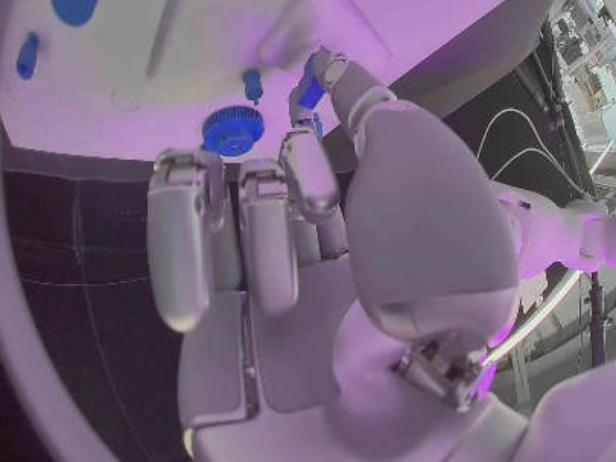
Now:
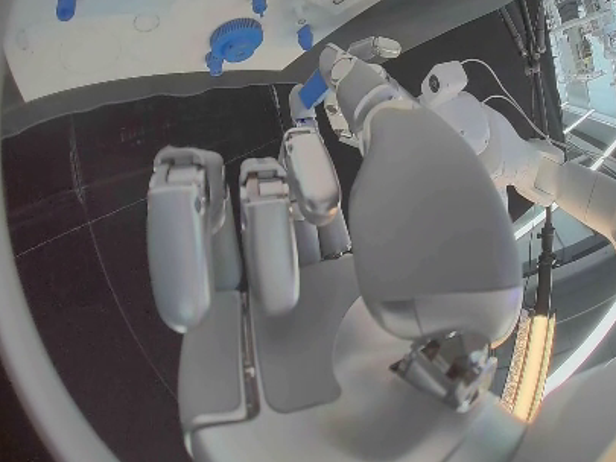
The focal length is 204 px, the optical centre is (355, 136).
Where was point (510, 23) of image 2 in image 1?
[526, 82]
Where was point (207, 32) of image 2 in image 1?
[198, 121]
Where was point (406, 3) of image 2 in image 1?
[425, 80]
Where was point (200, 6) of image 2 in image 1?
[185, 89]
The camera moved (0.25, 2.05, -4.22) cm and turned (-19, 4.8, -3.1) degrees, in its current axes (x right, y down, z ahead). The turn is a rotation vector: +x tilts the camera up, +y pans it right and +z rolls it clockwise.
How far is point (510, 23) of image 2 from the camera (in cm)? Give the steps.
In image 1: (526, 82)
Lens distortion: too large to triangulate
Depth ≈ 52.0 cm
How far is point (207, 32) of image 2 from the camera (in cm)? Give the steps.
In image 1: (198, 121)
Lens distortion: too large to triangulate
Depth ≈ 17.1 cm
